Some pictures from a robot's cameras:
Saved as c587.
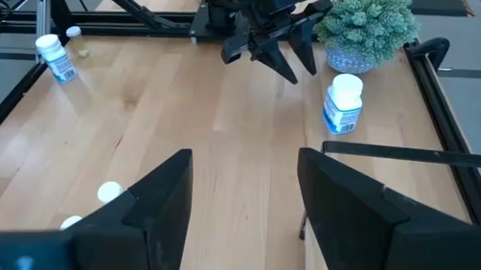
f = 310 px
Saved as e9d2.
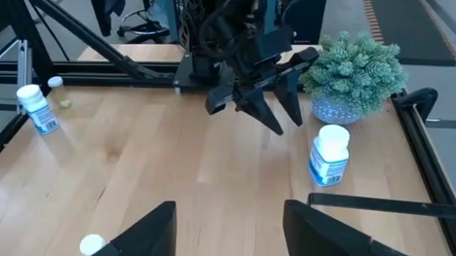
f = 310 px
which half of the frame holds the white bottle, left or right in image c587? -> right
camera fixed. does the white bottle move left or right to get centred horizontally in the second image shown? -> left
